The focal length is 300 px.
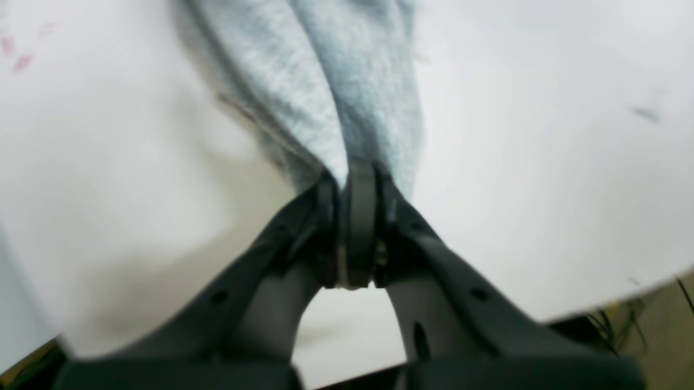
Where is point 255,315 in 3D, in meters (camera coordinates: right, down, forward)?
(-0.020, 0.025, 0.061)

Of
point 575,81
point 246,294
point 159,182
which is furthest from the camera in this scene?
point 159,182

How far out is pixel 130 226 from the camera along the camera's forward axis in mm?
241

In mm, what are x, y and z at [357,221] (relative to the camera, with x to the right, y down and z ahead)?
(1, 7, 91)

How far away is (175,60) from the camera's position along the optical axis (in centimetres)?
19.8

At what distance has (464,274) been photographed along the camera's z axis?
67mm

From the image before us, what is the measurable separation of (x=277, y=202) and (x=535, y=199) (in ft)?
0.53

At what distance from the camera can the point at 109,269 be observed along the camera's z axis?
25.8cm

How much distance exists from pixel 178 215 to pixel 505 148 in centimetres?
23.4

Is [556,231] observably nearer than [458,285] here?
No

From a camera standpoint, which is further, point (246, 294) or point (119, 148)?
point (119, 148)

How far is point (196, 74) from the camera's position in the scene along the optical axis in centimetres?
19.6

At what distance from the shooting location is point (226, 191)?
212 millimetres

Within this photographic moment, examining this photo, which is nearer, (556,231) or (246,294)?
(246,294)

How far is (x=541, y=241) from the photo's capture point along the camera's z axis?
176 millimetres

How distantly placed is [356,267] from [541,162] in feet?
0.44

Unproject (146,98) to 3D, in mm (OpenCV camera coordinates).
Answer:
(-148, -72, 210)

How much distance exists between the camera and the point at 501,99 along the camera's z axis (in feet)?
0.54

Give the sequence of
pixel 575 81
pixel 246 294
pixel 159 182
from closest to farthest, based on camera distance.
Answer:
pixel 246 294
pixel 575 81
pixel 159 182

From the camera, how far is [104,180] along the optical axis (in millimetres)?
237

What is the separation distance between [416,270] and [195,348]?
52 millimetres

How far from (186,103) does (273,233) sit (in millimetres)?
169

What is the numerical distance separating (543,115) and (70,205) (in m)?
0.36
